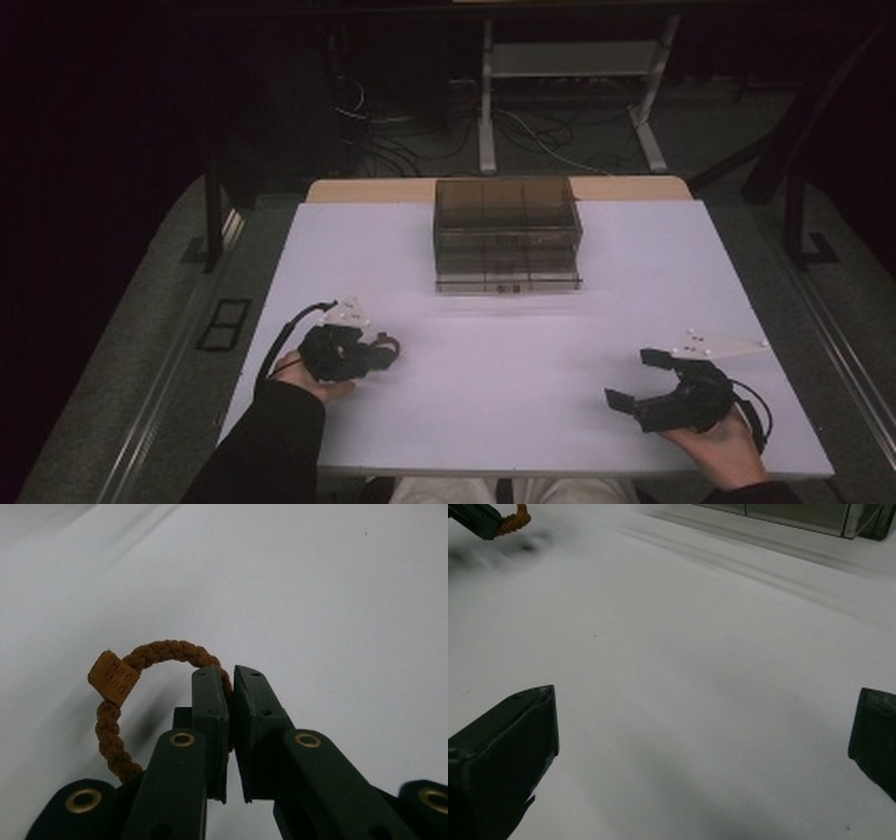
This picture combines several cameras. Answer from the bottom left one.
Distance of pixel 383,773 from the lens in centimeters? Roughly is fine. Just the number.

16

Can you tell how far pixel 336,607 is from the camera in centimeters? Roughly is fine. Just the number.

19

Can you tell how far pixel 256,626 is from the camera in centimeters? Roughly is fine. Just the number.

17

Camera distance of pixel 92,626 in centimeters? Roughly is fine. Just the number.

16

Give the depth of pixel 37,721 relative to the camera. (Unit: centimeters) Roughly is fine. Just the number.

13

